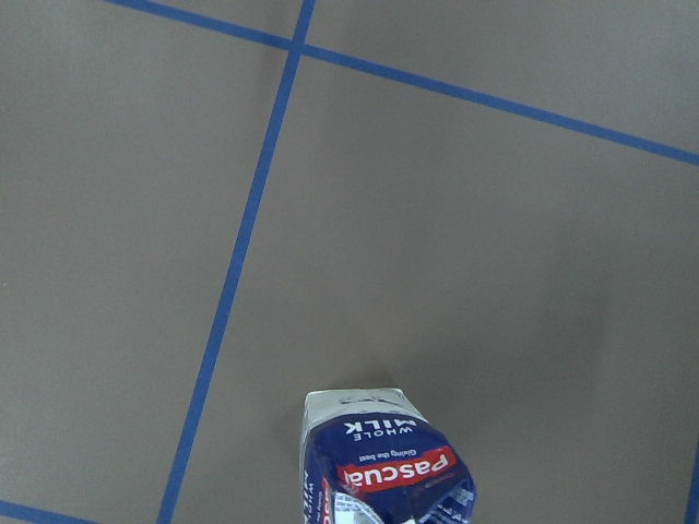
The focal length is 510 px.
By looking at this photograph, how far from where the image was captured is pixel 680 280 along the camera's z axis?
420mm

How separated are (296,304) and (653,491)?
321 mm

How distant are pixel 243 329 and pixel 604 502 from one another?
1.033ft

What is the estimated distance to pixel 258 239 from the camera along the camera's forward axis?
1.302ft

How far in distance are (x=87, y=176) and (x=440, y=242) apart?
28.0cm

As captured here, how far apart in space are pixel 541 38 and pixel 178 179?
0.32 metres

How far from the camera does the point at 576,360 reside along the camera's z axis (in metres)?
0.41

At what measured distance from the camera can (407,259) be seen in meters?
0.41

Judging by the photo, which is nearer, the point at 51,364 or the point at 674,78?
the point at 51,364

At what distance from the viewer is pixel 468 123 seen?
1.374 ft

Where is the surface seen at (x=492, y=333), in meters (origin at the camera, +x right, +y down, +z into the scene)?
(0.113, 0.055, 0.405)

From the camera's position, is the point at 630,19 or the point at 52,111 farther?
the point at 630,19

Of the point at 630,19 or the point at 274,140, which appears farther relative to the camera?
the point at 630,19

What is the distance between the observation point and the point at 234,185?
399mm

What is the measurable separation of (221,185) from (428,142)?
170mm

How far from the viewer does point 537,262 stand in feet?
1.35

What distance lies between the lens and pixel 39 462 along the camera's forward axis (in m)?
0.37

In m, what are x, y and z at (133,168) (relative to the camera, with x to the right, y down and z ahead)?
(-0.168, -0.075, 0.394)

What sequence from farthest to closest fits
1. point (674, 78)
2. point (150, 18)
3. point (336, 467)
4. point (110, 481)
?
point (674, 78)
point (150, 18)
point (110, 481)
point (336, 467)

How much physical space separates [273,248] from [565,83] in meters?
0.28

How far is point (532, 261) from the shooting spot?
412 millimetres

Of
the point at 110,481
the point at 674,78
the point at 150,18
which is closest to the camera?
the point at 110,481

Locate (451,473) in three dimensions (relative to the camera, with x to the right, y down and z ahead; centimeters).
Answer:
(4.4, 9.1, 22.3)
